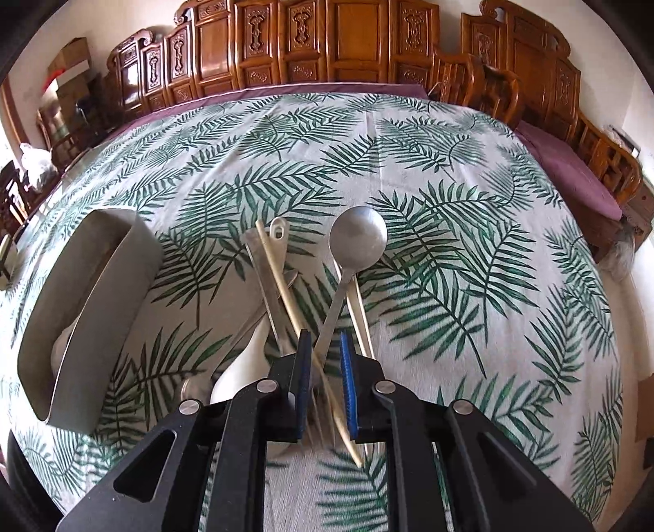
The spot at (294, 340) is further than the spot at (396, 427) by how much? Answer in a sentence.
Depth-wise, the spot at (294, 340) exceeds the spot at (396, 427) by 9.9 centimetres.
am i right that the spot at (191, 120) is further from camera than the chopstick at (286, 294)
yes
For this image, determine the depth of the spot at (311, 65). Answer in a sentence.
From where the picture was taken, the spot at (311, 65) is about 82.8 centimetres away.
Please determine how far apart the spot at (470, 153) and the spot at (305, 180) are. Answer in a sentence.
The estimated distance from the spot at (305, 180) to the spot at (470, 153) is 24.5 centimetres.
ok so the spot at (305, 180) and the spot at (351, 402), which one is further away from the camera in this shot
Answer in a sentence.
For the spot at (305, 180) versus the spot at (351, 402), the deeper object is the spot at (305, 180).
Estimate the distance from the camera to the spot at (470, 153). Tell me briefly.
The spot at (470, 153) is at a depth of 28.8 centimetres.
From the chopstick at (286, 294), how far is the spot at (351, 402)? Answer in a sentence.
The segment joining the chopstick at (286, 294) and the spot at (351, 402) has a length of 10.4 centimetres.
